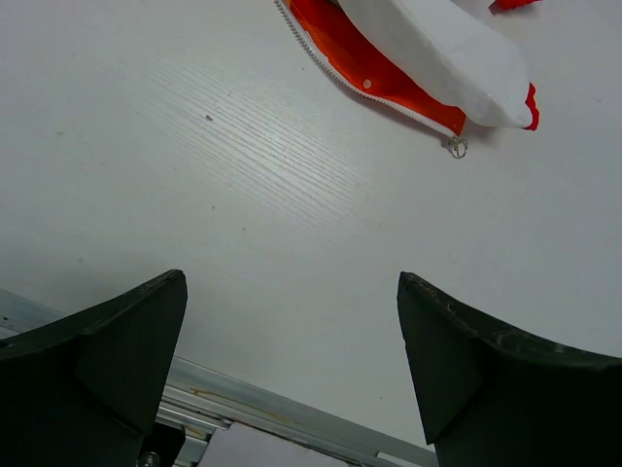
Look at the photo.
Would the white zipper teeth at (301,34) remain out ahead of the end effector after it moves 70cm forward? no
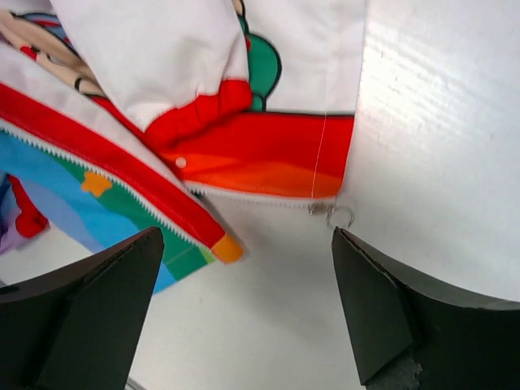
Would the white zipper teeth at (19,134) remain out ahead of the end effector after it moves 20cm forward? no
